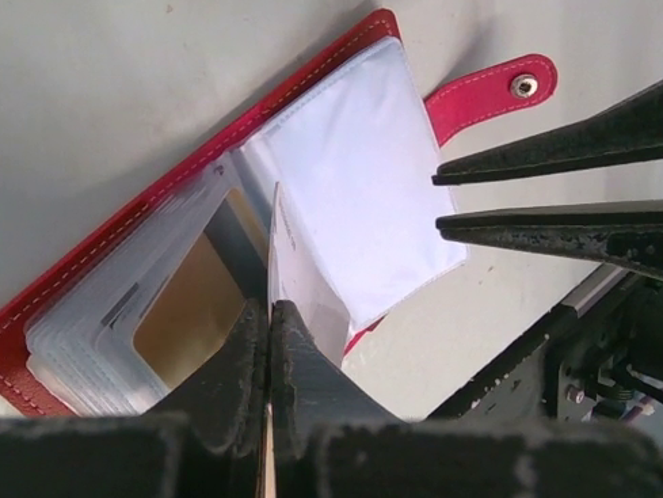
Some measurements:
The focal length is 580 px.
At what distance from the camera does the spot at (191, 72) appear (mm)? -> around 153 millimetres
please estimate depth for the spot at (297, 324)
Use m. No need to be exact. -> around 0.12 metres
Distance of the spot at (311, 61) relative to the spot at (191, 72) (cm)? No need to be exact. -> around 4 centimetres
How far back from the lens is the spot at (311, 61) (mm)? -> around 175 millimetres
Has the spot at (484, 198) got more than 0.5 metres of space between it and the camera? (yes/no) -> no
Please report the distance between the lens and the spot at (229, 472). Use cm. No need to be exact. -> around 5 centimetres
